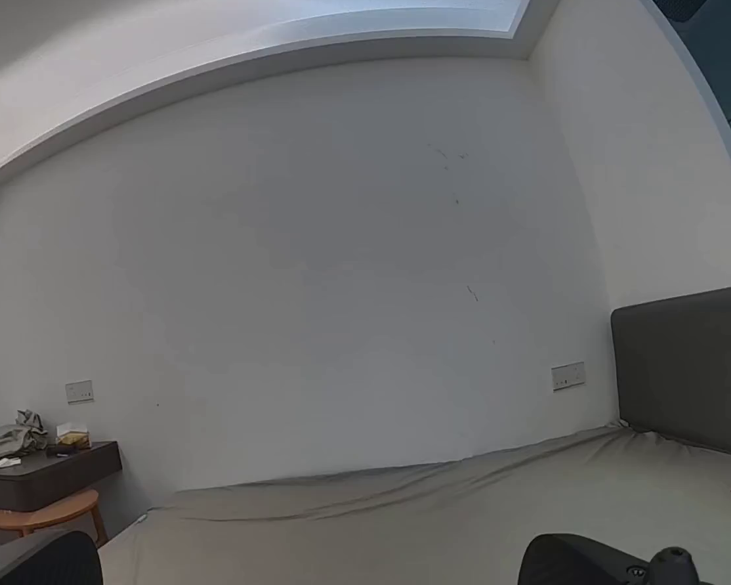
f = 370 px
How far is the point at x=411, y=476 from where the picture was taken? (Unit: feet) about 4 feet
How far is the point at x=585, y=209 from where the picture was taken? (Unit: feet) about 5 feet
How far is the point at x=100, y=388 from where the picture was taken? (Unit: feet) about 4 feet
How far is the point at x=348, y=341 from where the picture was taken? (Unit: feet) about 5 feet
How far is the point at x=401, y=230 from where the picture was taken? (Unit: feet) about 5 feet
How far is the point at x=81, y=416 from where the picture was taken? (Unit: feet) about 4 feet
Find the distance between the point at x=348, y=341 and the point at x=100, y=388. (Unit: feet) about 4 feet
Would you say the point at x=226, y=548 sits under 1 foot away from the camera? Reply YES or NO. NO
